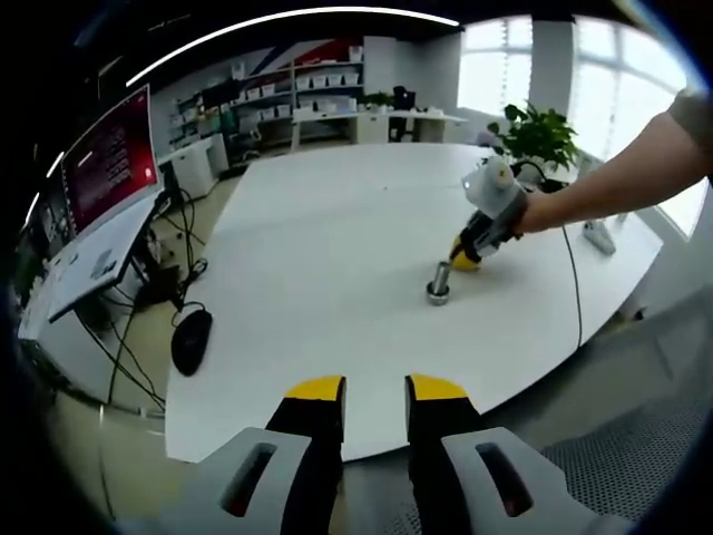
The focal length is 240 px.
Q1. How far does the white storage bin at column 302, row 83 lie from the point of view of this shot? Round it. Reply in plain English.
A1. The scene depth at the white storage bin at column 302, row 83 is 3.60 metres.

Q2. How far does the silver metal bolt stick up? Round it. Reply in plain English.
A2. As it sits, the silver metal bolt is 0.06 metres tall.

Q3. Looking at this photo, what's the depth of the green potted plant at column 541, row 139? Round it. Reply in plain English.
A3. The z-distance from the camera to the green potted plant at column 541, row 139 is 0.64 metres.

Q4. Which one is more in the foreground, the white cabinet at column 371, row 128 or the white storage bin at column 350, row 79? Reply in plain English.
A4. Between the white cabinet at column 371, row 128 and the white storage bin at column 350, row 79, the one closer to the camera is the white cabinet.

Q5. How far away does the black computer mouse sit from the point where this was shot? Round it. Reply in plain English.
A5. The black computer mouse appears at a camera distance of 0.26 metres.

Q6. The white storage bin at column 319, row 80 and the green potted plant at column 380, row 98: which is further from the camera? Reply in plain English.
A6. Of the white storage bin at column 319, row 80 and the green potted plant at column 380, row 98, the one farther from the camera is the white storage bin.

